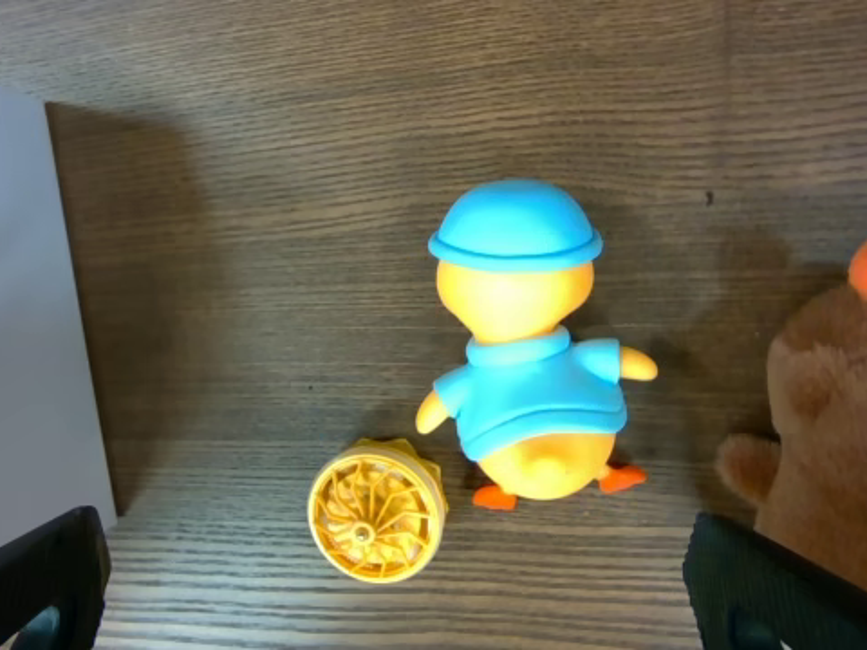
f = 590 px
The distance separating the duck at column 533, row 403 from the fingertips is 0.092 m.
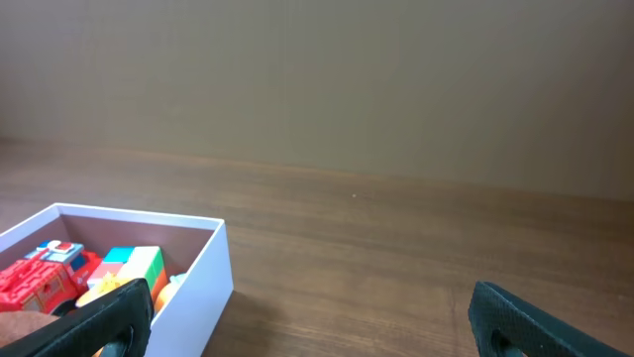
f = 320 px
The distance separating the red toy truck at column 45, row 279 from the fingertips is 0.292 m.
